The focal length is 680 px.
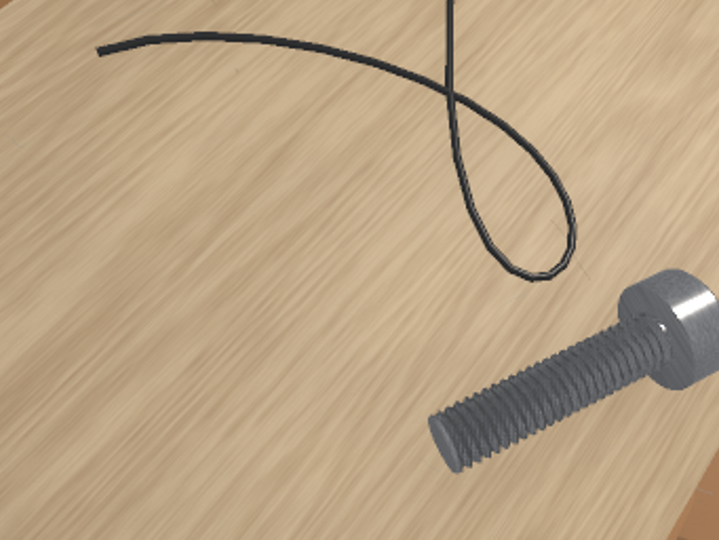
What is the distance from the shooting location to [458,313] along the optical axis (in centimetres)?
23.4

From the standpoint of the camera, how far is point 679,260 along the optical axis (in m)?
0.243

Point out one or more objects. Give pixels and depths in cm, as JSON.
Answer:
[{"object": "bolt", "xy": [606, 361], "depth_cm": 19.8}]

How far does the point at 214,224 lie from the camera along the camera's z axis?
0.807ft

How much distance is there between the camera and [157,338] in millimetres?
229

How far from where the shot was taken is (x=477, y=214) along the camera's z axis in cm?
24.6

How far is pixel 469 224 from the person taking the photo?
0.247 m

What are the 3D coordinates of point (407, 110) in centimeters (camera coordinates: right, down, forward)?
(2.0, -6.1, 26.6)

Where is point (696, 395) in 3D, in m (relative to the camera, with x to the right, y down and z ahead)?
(0.119, 0.044, 0.222)

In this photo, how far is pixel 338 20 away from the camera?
0.927 feet

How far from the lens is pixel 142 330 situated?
0.231 meters
